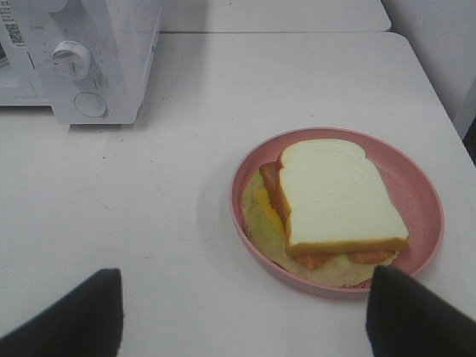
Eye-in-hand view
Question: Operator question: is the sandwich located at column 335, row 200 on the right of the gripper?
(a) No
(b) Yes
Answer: b

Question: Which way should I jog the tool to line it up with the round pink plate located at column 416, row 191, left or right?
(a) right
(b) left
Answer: a

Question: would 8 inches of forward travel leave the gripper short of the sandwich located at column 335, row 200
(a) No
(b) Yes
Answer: b

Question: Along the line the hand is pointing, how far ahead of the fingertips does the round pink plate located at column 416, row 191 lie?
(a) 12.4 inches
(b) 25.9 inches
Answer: a

